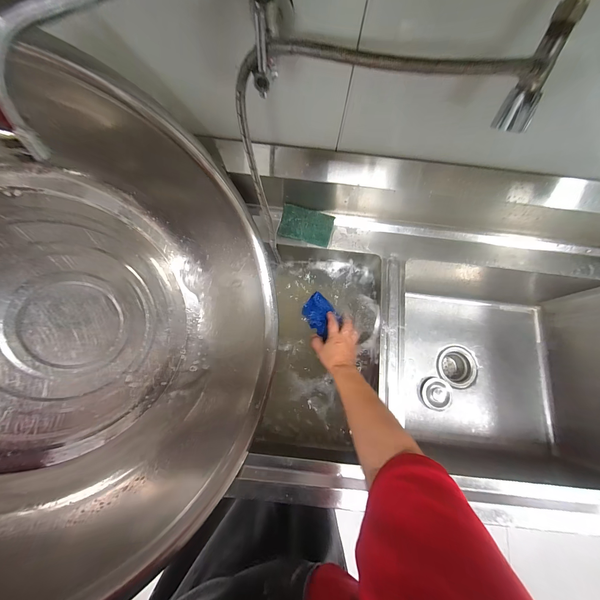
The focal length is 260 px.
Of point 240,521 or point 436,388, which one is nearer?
point 240,521

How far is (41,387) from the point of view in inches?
14.39

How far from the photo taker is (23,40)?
24.3cm

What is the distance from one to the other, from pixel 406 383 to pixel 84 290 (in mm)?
735

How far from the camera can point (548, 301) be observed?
0.753 metres

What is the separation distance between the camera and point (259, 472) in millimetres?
456

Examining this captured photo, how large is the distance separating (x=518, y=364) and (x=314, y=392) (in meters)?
0.645

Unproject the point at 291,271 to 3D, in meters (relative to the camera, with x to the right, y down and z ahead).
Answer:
(-0.022, -0.073, 0.659)

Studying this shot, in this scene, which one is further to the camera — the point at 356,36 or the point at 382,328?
the point at 382,328

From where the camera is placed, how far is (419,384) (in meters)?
0.714

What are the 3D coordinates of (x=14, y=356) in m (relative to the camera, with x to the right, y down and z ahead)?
(-0.379, 0.076, 0.344)

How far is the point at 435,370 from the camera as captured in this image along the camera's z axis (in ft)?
2.418

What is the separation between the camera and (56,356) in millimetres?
382

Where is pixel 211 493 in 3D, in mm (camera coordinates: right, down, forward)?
(-135, 294, 393)

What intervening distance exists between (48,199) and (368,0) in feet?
1.608

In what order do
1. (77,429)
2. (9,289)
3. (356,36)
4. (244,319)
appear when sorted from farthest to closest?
(244,319) → (77,429) → (9,289) → (356,36)

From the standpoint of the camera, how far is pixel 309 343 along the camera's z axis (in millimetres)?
602

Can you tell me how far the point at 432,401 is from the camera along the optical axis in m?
0.700

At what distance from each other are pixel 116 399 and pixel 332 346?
406 millimetres

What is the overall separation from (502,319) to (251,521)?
818 millimetres

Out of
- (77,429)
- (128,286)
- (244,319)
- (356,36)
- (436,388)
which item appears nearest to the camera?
(356,36)

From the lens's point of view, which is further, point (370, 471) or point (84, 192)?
point (84, 192)

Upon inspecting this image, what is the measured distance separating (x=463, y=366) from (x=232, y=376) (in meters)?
0.655
